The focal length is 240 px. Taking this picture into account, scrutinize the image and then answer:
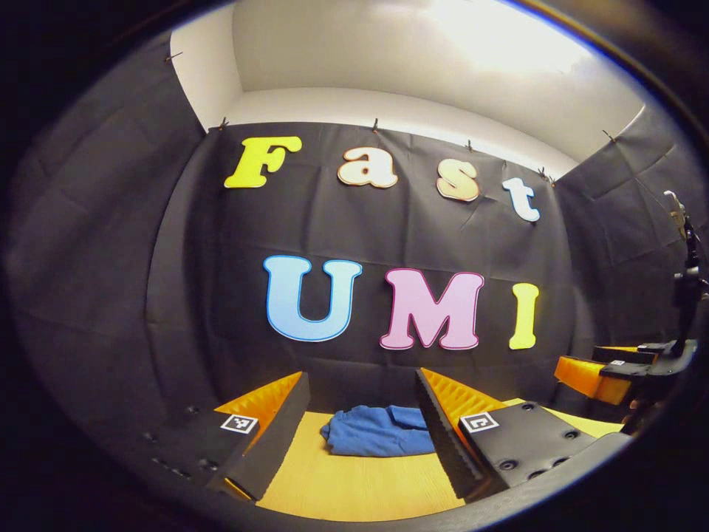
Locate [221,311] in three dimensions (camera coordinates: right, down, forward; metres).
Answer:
(-0.494, 0.187, 0.759)

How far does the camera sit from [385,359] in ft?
2.424

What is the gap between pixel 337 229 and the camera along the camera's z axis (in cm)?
79.9

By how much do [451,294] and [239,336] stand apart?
771 millimetres

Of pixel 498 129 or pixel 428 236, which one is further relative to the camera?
pixel 498 129

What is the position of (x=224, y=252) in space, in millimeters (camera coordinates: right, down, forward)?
(-484, -60, 787)

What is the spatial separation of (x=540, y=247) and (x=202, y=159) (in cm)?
160.9

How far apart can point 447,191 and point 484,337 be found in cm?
66.3

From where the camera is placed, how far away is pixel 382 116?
124.0cm

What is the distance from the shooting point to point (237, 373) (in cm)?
72.9

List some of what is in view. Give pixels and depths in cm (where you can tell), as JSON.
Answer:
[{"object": "wooden table", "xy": [346, 488]}, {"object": "blue garment", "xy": [377, 431], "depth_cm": 52.8}, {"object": "black stand", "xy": [687, 281]}]

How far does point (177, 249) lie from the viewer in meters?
0.758

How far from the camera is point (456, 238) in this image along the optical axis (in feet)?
2.656

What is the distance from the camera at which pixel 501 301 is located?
2.484 ft

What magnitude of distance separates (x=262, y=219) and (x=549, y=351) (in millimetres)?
1343

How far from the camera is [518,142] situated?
1.239 m
